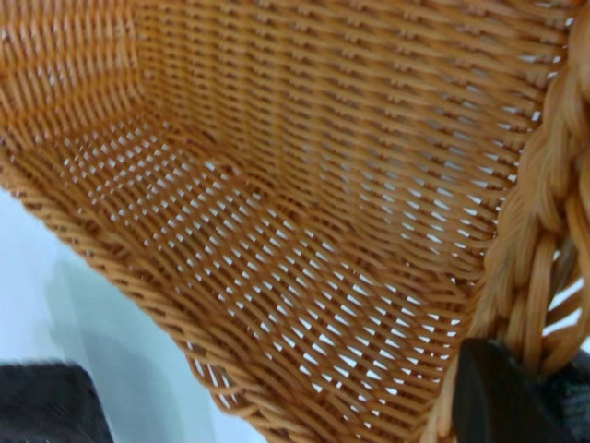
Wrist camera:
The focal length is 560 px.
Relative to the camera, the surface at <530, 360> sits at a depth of 11 centimetres.
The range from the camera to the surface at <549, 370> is 11 centimetres.
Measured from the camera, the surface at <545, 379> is 11 centimetres away.
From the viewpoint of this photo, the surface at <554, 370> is 11 centimetres away.
